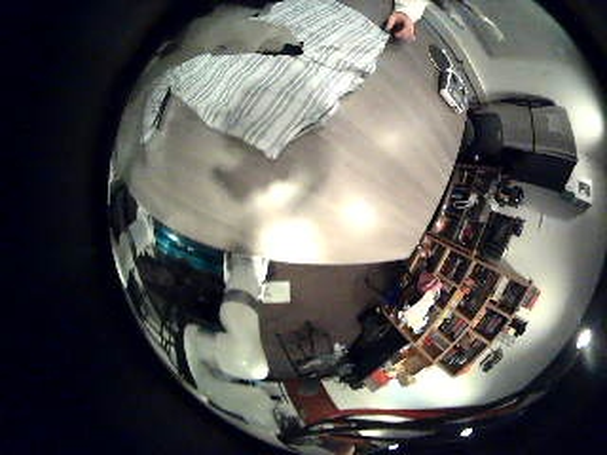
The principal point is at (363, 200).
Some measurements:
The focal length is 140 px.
Q: the depth at the shirt located at (275, 86)? [m] Digits only.
A: 0.21
Q: Estimate the extra distance from the camera to the point at (473, 283) compared with the point at (478, 120). [m] Digits only.
A: 0.18
Q: How far off is the point at (446, 315) from whoever took this picture? [m] Digits only.
A: 1.31
Q: How far does the point at (435, 97) lie from the point of view of this shot? [m] Digits only.
A: 0.44
Q: Estimate how far the point at (439, 247) lies from the shirt located at (275, 86) in the physical scene. [m] Digits only.
A: 2.44
Q: What's the distance to the point at (465, 292) from the camera position? [m] Digits only.
A: 1.27
Q: Which of the two, the point at (439, 247) or the point at (374, 323), is further from the camera?
A: point at (439, 247)
Q: Calculate the distance from the point at (435, 97) to the point at (446, 315). [m] Digits only.
A: 2.20
